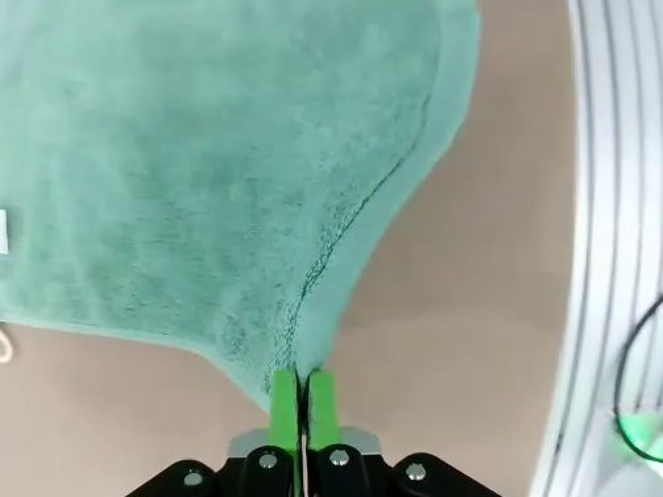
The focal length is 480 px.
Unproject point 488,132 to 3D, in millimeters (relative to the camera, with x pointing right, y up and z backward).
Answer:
(90, 66, -258)

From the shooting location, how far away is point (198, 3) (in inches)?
10.14

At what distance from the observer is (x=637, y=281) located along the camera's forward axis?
1.301 ft

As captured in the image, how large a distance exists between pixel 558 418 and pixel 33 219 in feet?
1.600

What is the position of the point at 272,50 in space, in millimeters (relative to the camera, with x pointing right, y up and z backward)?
(-33, 113, -256)

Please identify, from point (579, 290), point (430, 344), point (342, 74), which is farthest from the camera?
point (579, 290)

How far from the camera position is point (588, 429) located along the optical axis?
1.369ft

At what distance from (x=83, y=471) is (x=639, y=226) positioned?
530mm

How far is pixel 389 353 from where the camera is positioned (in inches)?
10.98

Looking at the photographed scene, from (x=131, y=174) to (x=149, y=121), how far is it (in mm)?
34

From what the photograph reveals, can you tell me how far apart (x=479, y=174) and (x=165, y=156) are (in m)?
0.184

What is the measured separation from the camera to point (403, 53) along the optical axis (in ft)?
0.801

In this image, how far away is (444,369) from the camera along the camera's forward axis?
0.911 feet

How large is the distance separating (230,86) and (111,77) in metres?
0.081

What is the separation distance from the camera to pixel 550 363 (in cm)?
27.3

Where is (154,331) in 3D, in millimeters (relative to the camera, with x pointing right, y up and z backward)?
(-112, -52, -287)

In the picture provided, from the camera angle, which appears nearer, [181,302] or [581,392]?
[181,302]

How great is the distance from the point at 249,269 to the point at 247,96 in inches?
3.96

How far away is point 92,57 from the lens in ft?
0.873

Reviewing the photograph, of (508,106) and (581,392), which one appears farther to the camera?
(581,392)

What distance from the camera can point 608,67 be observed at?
0.373 meters

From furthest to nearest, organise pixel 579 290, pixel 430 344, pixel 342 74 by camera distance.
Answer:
pixel 579 290 → pixel 430 344 → pixel 342 74
